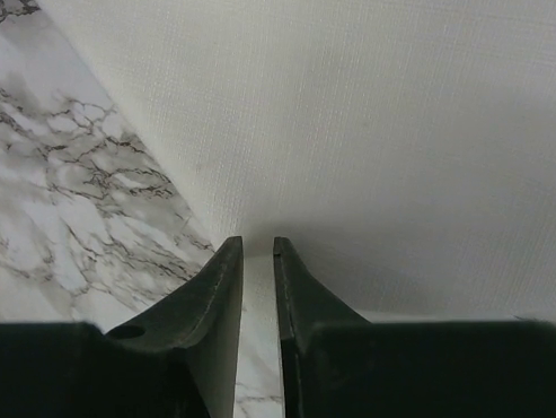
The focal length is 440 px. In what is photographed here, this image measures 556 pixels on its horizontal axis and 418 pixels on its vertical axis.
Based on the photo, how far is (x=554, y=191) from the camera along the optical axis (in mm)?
116

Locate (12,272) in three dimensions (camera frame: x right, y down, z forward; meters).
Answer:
(-0.211, 0.051, 0.351)

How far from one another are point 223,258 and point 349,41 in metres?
0.071

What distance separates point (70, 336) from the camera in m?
0.035

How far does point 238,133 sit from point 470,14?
0.080 m

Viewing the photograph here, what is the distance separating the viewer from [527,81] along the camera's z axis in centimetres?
11.0

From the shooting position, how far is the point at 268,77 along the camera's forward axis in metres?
0.142

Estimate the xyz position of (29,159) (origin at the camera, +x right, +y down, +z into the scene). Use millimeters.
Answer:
(-148, -29, 260)

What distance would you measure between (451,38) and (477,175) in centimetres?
3.8

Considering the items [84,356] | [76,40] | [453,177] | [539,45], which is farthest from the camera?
[76,40]

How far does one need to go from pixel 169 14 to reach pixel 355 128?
0.254ft

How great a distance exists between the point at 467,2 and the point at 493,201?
5.3 cm

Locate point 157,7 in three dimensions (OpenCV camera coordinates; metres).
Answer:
(-0.043, -0.071, 0.153)

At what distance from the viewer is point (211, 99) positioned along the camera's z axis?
154 millimetres

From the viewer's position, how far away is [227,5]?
0.140 m

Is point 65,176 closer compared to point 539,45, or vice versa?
point 539,45

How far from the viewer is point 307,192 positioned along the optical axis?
0.484 ft

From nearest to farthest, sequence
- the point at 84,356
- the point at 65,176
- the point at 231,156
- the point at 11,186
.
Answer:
the point at 84,356
the point at 231,156
the point at 65,176
the point at 11,186

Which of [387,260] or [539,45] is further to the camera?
[387,260]

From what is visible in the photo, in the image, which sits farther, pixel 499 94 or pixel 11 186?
pixel 11 186

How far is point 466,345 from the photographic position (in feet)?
0.109

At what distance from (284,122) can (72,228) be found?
0.609 feet

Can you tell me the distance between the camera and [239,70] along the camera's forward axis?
0.146m
